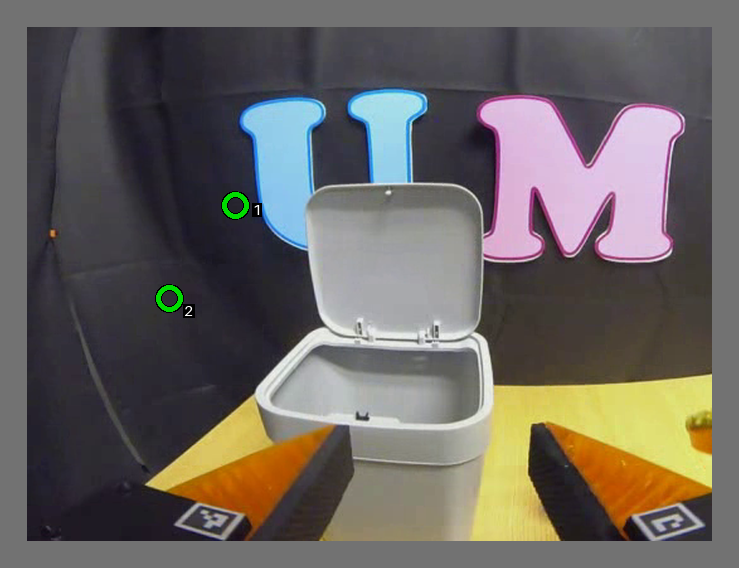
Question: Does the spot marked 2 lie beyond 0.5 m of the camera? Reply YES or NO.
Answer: YES

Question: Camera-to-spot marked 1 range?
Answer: 0.742 m

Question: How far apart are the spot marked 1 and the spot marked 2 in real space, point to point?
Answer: 0.311 m

